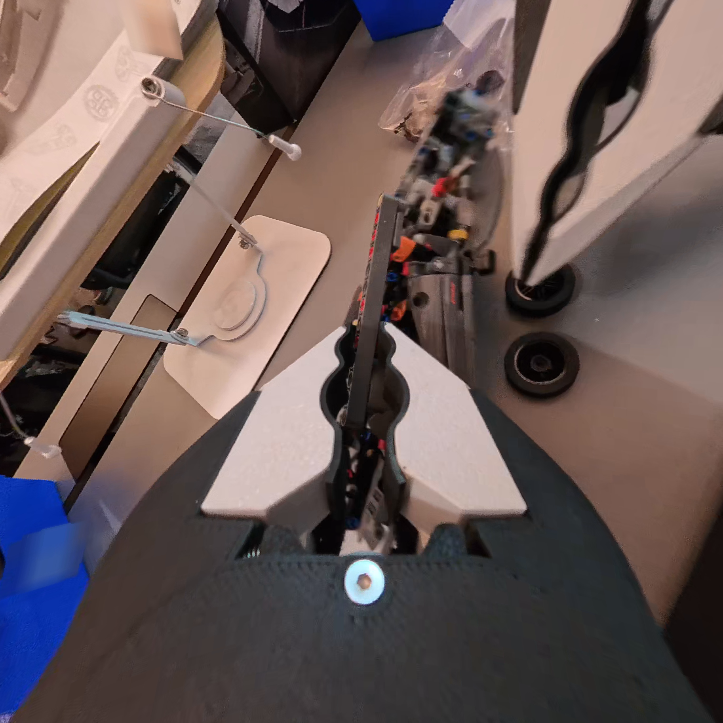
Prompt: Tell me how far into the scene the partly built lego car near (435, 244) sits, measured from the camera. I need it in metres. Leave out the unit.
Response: 0.155

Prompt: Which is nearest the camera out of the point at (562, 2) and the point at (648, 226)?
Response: point at (562, 2)

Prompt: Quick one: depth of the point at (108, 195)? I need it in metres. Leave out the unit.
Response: 0.204

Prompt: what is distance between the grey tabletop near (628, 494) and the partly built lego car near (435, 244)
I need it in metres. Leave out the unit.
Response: 0.175

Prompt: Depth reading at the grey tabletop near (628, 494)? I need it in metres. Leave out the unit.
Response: 0.177

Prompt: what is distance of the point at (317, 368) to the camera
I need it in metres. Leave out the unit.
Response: 0.104

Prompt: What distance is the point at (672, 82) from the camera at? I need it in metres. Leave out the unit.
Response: 0.094

